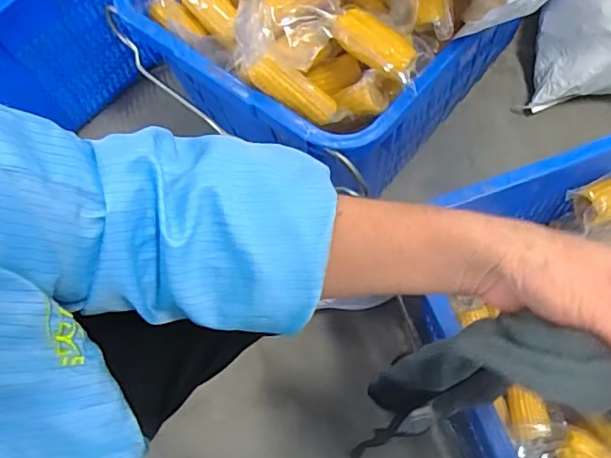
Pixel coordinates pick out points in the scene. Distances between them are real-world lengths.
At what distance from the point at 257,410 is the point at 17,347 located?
0.581m

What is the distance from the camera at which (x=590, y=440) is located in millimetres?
636

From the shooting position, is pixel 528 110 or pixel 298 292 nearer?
pixel 298 292

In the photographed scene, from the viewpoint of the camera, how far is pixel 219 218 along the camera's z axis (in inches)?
12.67

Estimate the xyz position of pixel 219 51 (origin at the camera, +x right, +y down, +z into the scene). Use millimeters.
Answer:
(-105, -222, 685)

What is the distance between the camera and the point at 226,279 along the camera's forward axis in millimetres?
326

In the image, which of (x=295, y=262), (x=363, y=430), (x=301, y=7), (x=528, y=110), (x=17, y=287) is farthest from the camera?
(x=528, y=110)

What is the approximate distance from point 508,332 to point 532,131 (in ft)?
2.483

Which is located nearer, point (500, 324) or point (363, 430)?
point (500, 324)

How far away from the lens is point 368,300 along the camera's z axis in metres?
0.794

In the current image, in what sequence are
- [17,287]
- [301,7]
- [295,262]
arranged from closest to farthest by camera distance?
[17,287]
[295,262]
[301,7]

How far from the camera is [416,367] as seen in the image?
1.292 ft

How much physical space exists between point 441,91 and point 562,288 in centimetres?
51.5

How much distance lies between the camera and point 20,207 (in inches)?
9.81

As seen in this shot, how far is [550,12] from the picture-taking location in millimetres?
886

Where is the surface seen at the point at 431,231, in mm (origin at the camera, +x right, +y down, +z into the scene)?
(74, 1, 305)

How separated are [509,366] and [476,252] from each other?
0.067m

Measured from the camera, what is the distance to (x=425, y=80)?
24.43 inches

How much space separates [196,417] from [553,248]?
0.640 meters

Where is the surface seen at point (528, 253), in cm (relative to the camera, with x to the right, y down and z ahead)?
(12.5, 1.4, 28.5)

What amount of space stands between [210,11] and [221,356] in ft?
1.410

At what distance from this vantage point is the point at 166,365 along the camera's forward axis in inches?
18.62

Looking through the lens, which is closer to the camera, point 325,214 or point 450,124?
point 325,214
